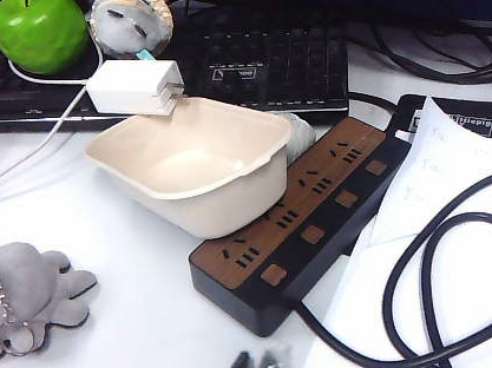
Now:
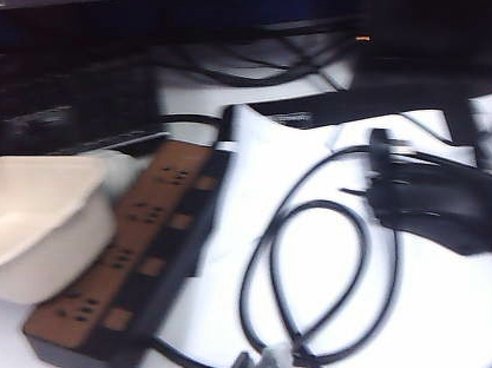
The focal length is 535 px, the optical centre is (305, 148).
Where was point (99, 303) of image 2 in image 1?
[259, 254]
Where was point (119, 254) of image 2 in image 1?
[284, 214]
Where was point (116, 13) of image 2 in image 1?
out of view
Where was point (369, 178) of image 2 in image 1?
out of view
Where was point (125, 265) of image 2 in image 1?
[288, 226]
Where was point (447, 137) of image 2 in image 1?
out of view
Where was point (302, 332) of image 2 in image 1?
[445, 343]
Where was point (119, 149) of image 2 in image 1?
[299, 114]
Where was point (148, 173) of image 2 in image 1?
[322, 144]
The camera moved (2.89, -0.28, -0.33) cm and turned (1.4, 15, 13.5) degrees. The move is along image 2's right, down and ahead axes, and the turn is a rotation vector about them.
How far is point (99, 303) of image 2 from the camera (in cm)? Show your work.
In image 1: (259, 254)
Lens distortion: small
Without the rotation = (259, 254) rotated by (-1.4, -15, -13.5) degrees = (142, 299)
Shift in x = 142 − 99 = 43 px
Pixels from centre = 142 − 305 = -163 px
Depth = (focal length × move right − pixels from centre × move ahead) ÷ shift = (535 × 2.89 − (-163) × (-0.33)) ÷ 43 = (1546.15 − 53.79) ÷ 43 = 1492.36 ÷ 43 = 34.7 cm
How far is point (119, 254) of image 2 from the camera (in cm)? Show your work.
In image 1: (284, 214)
Lens distortion: small
Without the rotation = (284, 214) rotated by (-1.4, -15, -13.5) degrees = (159, 251)
Shift in x = 159 − 119 = 40 px
Pixels from centre = 159 − 305 = -146 px
Depth = (focal length × move right − pixels from centre × move ahead) ÷ shift = (535 × 2.89 − (-146) × (-0.33)) ÷ 40 = (1546.15 − 48.18) ÷ 40 = 1497.97 ÷ 40 = 37.4 cm
